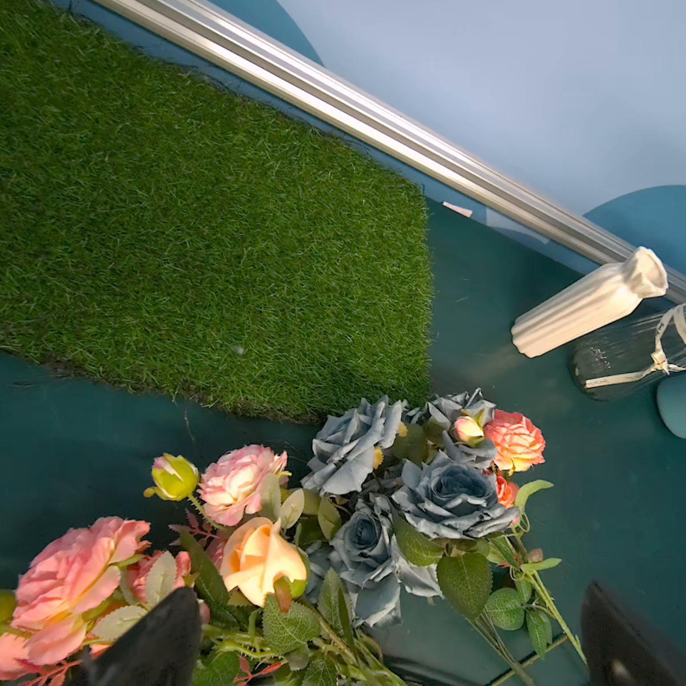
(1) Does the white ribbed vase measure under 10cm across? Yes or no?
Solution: yes
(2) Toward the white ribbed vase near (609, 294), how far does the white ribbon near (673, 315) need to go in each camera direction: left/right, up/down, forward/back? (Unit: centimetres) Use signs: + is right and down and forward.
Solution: (-10.3, -1.5, -4.5)
